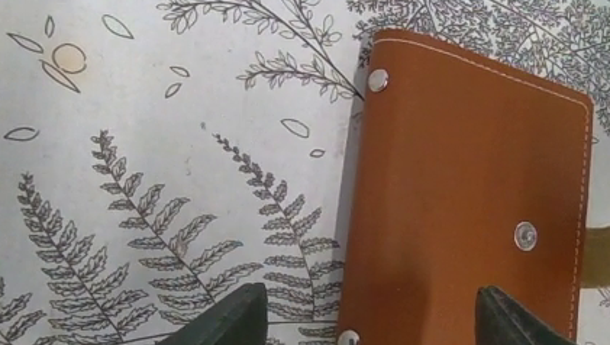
the point at <248, 38> distance from lens = 17.7 cm
distance the point at <496, 64> to the point at <29, 152> = 12.9 cm
3D dist the point at <531, 41> to the point at <226, 138> = 11.4 cm
larger camera distance the point at <531, 41> or the point at <226, 138> = the point at <531, 41>
nearer the camera, the point at <25, 87> or the point at <496, 64> = the point at <25, 87>
the point at <436, 165> range from camera = 17.5 cm
est. distance the point at <436, 165> to the point at <25, 87> = 10.5 cm
